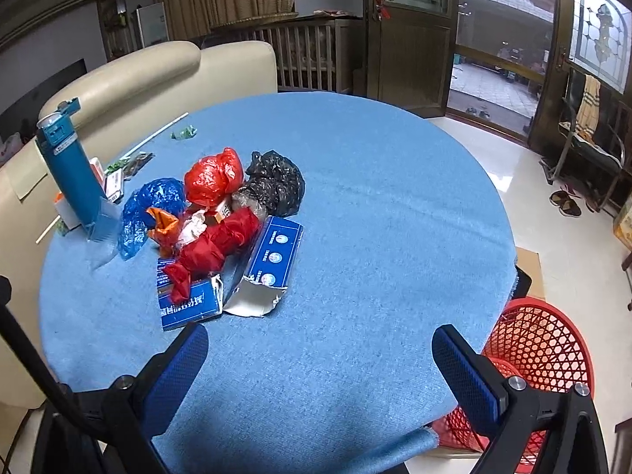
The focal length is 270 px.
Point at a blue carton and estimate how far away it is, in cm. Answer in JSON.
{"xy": [256, 293], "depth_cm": 22.8}
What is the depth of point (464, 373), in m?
0.075
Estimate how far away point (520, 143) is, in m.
1.890
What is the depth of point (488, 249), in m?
0.297
